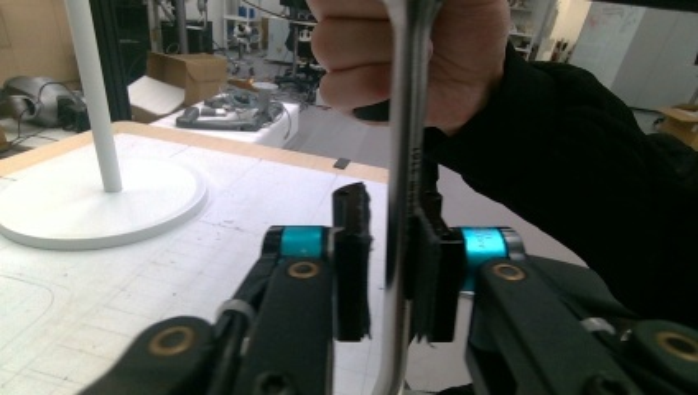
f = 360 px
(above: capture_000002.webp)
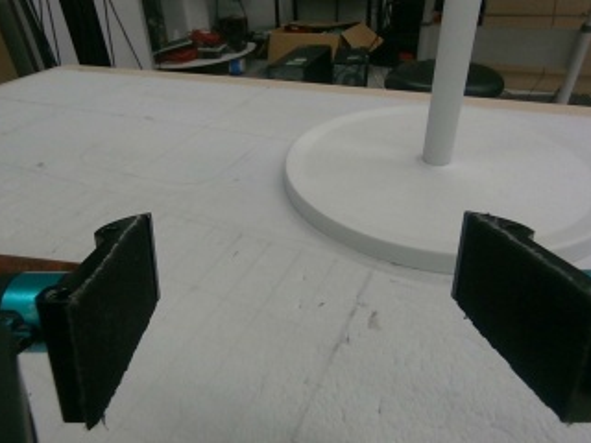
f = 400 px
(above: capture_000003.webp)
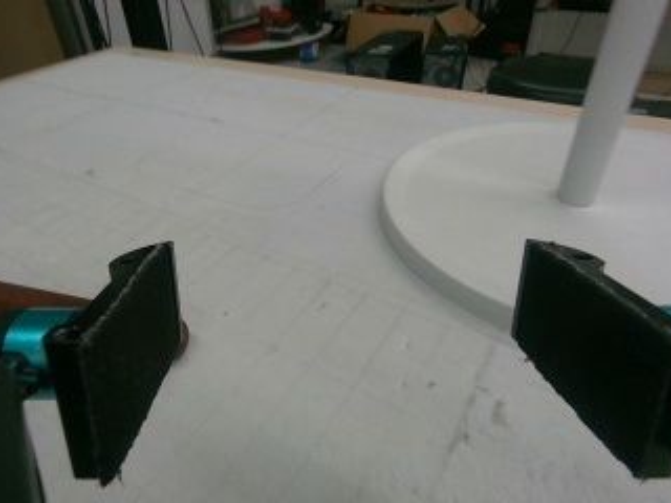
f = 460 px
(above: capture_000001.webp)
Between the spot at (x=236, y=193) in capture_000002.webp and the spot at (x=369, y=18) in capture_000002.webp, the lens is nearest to the spot at (x=369, y=18) in capture_000002.webp.
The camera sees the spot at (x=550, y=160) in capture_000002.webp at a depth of 21.5 centimeters.
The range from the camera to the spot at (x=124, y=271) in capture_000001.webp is 8.2 centimeters.
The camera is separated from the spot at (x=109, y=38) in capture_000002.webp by 123.4 centimeters.
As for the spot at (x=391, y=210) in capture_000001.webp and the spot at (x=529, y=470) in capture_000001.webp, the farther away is the spot at (x=391, y=210) in capture_000001.webp.
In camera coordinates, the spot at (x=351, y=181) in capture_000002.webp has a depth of 54.9 centimeters.
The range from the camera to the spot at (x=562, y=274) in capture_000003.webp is 7.1 centimeters.
